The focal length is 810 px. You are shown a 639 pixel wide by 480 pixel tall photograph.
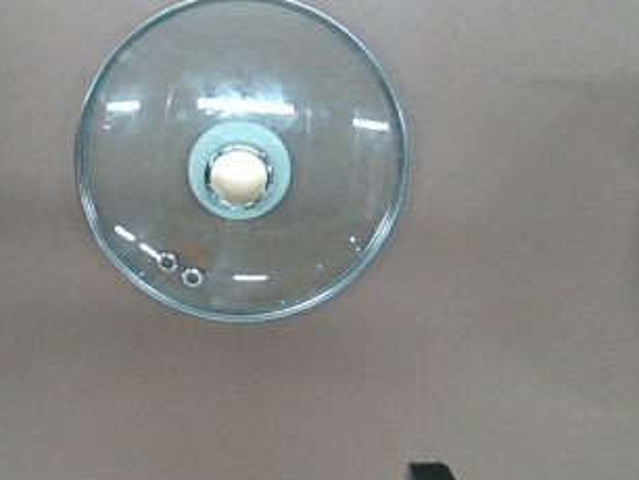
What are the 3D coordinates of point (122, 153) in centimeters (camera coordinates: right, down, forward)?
(-14.3, -6.3, 57.3)

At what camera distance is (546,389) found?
64.7 cm

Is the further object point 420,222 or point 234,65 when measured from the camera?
point 420,222

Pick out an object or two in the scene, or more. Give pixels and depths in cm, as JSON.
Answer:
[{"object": "lid", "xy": [241, 157], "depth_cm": 52.7}]

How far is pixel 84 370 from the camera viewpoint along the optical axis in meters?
0.61

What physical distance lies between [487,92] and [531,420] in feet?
0.83

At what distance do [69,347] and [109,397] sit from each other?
1.96 inches

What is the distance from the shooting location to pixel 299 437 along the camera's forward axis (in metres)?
0.64

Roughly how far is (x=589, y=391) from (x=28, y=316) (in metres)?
0.43

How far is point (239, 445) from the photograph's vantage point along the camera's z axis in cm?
63.6

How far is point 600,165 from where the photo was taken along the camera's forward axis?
609 mm

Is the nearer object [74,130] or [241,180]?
[241,180]

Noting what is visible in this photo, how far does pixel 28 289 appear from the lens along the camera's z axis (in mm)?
591

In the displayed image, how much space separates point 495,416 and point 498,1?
31.0cm

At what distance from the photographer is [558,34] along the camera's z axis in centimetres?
58.3

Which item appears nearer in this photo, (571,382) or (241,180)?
(241,180)

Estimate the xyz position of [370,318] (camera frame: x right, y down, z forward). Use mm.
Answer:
(36, 57, 621)

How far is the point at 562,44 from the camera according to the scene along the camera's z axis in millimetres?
585
